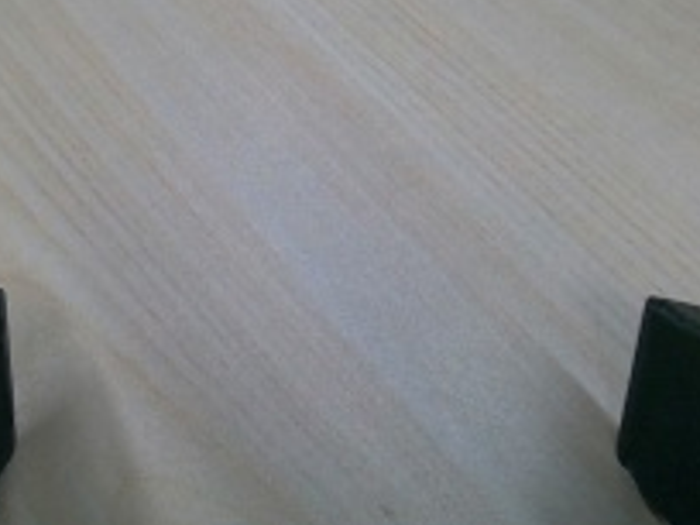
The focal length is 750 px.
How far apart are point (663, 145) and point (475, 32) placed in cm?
3.9

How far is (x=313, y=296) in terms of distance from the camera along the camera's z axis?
4.47 inches

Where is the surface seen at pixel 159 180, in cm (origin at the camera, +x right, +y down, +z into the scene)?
(-3.1, -1.4, 12.0)

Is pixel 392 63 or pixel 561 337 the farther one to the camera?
pixel 392 63

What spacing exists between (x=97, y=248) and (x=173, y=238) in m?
0.01

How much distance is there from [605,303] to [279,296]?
0.05 meters

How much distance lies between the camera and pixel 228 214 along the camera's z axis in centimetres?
11.9

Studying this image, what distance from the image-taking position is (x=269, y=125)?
0.13 m

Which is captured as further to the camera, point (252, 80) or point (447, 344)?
point (252, 80)

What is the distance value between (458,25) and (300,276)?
0.06 meters

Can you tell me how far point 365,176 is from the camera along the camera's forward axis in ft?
0.41

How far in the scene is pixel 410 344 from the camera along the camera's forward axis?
4.40 inches

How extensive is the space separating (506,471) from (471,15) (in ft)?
0.28

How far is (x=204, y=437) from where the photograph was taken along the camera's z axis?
101 millimetres

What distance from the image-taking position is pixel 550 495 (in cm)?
10.4

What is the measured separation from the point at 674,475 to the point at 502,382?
30 mm

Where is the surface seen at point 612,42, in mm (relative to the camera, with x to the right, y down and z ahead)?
(48, -41, 148)

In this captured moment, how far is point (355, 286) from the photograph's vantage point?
0.12m

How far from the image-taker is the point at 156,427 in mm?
101

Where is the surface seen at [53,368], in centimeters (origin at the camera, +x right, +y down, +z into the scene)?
(-4.3, 1.5, 10.2)

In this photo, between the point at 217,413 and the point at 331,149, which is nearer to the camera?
the point at 217,413
